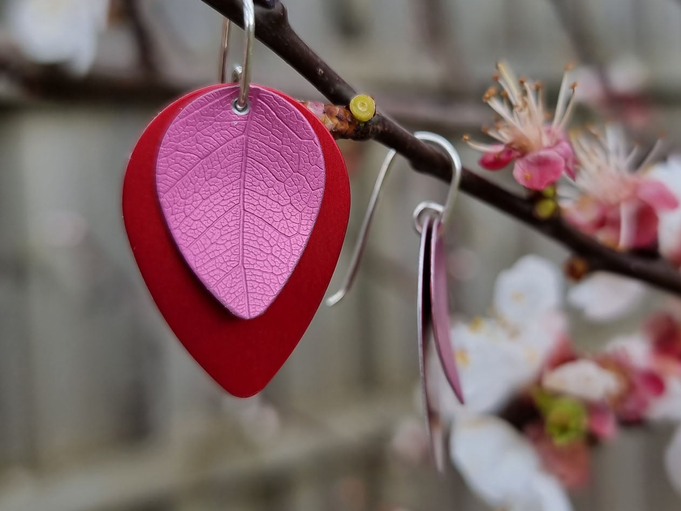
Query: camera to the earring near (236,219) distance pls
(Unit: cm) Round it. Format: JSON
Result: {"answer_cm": 16}
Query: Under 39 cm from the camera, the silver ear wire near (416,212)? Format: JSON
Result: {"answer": true}
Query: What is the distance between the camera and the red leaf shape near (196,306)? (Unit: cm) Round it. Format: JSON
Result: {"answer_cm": 16}
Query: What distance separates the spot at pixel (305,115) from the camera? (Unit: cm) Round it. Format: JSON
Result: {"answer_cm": 16}
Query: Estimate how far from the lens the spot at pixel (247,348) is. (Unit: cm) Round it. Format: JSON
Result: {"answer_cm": 16}
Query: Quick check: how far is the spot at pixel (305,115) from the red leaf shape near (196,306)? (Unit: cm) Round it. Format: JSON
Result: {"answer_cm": 3}
